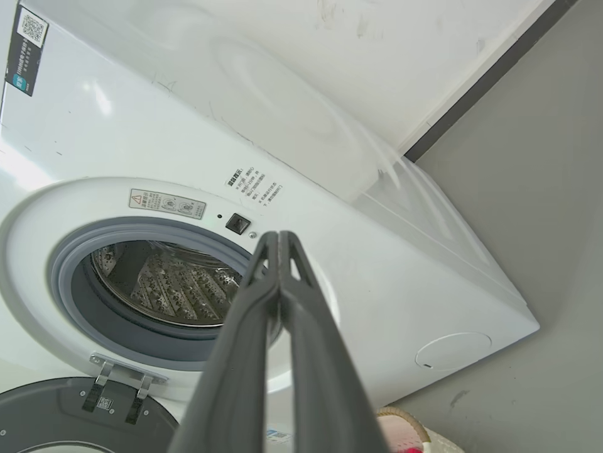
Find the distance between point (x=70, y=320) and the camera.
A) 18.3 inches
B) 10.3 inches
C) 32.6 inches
A)
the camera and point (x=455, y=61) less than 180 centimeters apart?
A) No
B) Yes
B)
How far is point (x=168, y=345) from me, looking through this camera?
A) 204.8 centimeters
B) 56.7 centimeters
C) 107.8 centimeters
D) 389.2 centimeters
B)
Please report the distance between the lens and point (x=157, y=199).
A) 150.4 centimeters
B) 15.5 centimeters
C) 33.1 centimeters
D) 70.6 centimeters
C)
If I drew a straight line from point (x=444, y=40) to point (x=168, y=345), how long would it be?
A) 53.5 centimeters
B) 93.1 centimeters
B)
